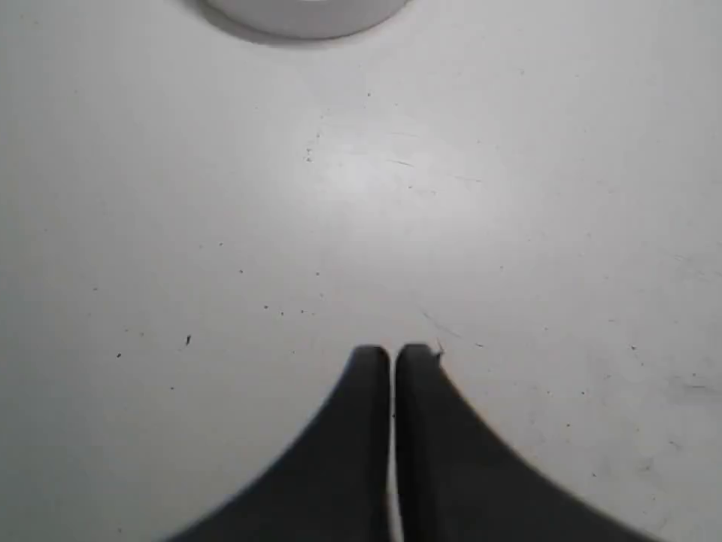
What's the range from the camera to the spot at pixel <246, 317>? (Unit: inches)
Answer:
It's about 12.2 in away.
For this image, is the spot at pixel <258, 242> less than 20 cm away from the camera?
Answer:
nope
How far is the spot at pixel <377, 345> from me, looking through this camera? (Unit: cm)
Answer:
I'd estimate 31.2 cm.
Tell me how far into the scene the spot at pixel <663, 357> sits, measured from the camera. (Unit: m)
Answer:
Estimated at 0.322 m.
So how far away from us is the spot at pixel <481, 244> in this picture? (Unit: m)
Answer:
0.328 m from the camera.
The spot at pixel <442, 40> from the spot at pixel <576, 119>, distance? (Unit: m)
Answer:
Close to 0.082 m.
